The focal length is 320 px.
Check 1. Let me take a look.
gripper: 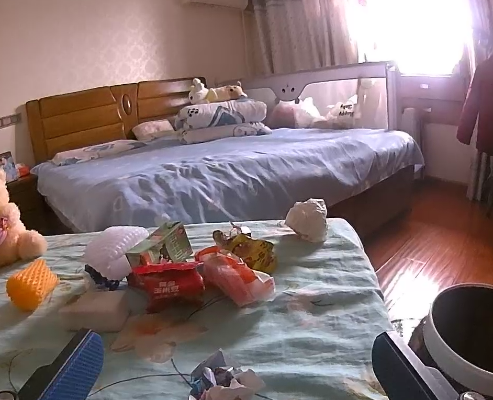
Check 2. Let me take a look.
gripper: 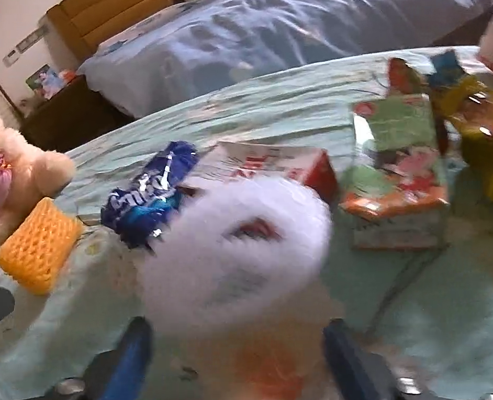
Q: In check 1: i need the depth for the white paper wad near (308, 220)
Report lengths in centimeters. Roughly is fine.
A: I'd say 48 cm.
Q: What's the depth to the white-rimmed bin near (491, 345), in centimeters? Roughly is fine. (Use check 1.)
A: I'd estimate 35 cm.
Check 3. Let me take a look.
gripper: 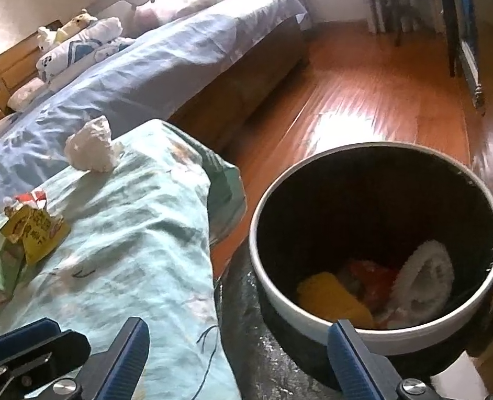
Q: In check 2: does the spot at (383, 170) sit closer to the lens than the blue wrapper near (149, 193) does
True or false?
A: True.
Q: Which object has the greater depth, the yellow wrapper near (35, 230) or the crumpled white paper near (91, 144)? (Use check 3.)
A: The crumpled white paper, by depth.
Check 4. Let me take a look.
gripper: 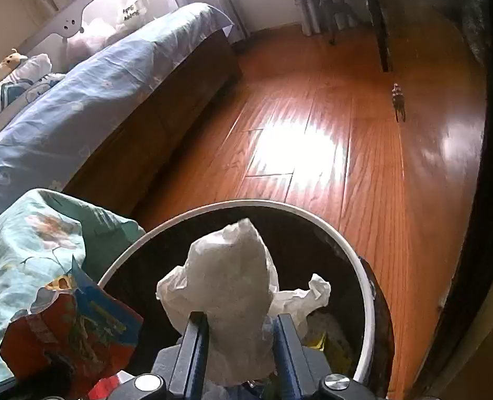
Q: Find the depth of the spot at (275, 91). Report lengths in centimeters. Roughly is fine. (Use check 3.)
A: Looks like 159 cm.
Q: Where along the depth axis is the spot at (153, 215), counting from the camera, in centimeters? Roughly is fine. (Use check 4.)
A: The camera is 106 cm from the spot at (153, 215).
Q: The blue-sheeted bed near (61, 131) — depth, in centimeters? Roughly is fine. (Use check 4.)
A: The camera is 76 cm from the blue-sheeted bed near (61, 131).
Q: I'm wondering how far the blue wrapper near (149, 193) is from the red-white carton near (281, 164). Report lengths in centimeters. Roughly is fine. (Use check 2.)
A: About 8 cm, straight-line.
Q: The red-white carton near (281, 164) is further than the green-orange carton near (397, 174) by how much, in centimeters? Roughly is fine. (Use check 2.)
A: About 4 cm further away.
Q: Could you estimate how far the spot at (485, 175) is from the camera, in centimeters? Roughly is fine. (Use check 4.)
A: The spot at (485, 175) sits about 9 cm away.
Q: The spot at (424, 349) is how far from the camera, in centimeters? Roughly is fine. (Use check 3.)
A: Maybe 16 cm.
